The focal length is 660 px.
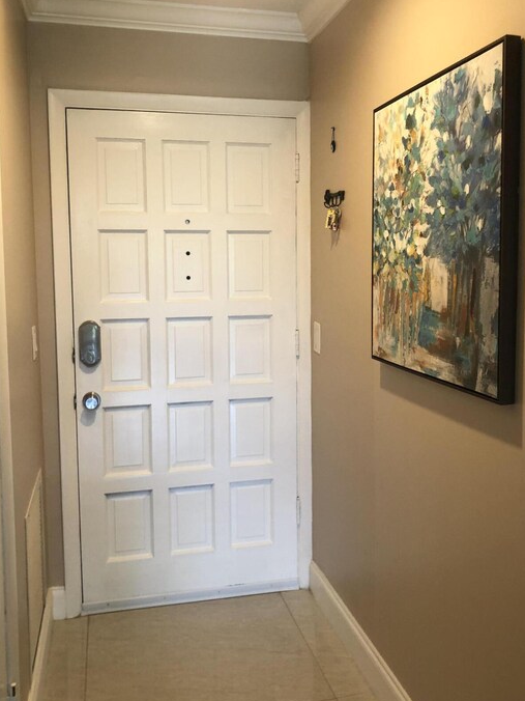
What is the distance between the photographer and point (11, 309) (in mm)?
1907

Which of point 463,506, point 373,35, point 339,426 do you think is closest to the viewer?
point 463,506

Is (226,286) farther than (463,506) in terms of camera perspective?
Yes

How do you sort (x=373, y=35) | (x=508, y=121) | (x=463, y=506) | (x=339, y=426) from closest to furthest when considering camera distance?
(x=508, y=121) < (x=463, y=506) < (x=373, y=35) < (x=339, y=426)

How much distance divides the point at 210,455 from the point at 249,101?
151 centimetres

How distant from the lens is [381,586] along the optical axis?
218cm

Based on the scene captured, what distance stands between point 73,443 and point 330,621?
1.27 meters

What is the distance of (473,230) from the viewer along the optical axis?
1.50 metres

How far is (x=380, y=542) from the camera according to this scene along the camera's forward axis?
7.16ft

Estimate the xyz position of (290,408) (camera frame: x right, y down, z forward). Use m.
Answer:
(0.12, 0.25, 2.92)

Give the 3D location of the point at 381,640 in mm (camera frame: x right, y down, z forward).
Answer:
(399, 969, 2207)

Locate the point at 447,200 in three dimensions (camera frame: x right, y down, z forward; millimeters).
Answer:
(460, -372, 1609)

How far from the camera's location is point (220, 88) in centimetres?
269

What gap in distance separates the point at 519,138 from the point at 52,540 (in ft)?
7.60

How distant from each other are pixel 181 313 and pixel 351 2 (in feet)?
4.39

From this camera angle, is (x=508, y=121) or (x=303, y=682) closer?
(x=508, y=121)

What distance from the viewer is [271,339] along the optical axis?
9.41ft

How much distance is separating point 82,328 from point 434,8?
174 cm

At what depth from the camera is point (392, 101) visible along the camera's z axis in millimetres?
1890

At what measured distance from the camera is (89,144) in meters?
2.62

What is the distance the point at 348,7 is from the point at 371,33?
0.26 m

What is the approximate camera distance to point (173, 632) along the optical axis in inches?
105

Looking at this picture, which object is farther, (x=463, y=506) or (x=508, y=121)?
(x=463, y=506)
